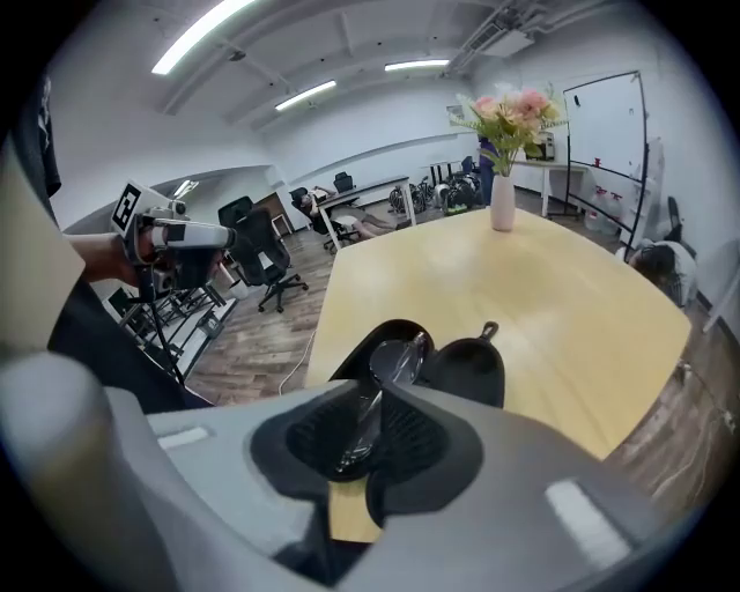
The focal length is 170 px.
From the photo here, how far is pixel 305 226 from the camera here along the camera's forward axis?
16.597 ft

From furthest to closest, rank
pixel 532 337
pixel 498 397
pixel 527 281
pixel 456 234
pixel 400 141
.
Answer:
pixel 400 141 > pixel 456 234 > pixel 527 281 > pixel 532 337 > pixel 498 397

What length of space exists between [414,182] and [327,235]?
9.603ft

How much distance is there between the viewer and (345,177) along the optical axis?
418.6cm

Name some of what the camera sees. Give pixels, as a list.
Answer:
- glasses (389, 368)

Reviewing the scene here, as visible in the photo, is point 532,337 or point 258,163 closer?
point 532,337

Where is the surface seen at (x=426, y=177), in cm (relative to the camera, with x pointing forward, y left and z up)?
(411.7, -149.7, 325.3)

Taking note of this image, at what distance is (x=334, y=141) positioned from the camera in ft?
12.059

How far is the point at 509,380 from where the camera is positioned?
0.137 meters

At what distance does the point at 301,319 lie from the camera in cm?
160.9

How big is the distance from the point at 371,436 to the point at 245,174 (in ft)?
21.655

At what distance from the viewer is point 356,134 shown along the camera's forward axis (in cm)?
357.0

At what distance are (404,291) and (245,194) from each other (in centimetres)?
651.6

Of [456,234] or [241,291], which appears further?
[241,291]

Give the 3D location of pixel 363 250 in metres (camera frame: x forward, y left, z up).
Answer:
(0.497, 0.022, 0.134)

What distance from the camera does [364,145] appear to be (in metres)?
3.743

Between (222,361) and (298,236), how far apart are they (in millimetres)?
4068

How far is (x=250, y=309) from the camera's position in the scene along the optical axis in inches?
84.15
